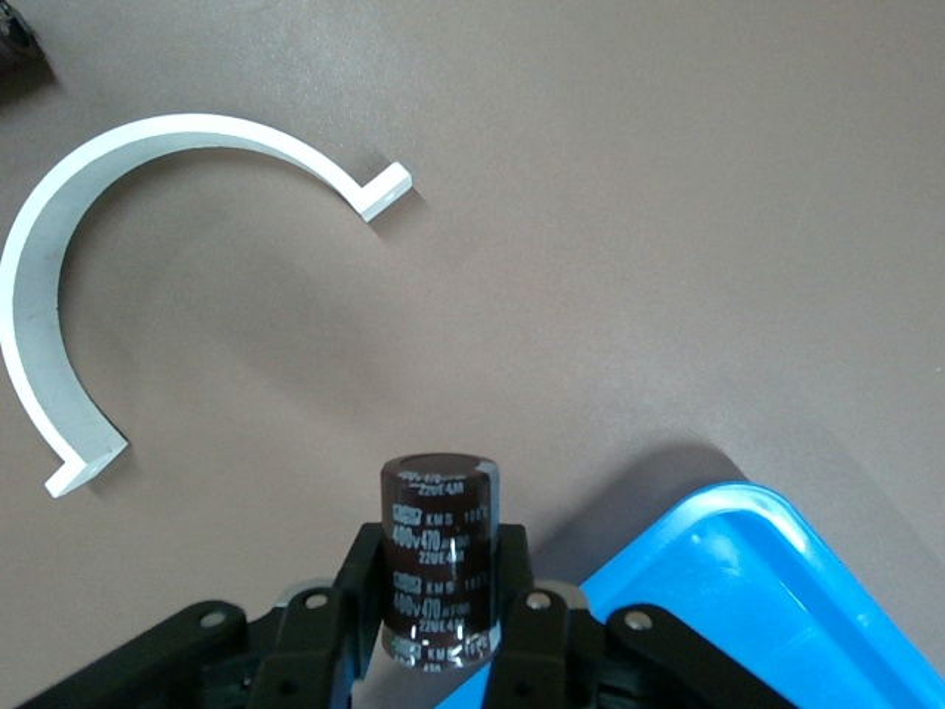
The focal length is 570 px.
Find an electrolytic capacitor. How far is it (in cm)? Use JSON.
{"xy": [437, 559], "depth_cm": 12.9}
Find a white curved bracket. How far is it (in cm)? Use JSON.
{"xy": [40, 281], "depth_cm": 23.4}
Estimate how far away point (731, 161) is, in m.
0.251
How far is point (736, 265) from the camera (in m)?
0.258
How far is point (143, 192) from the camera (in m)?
0.240
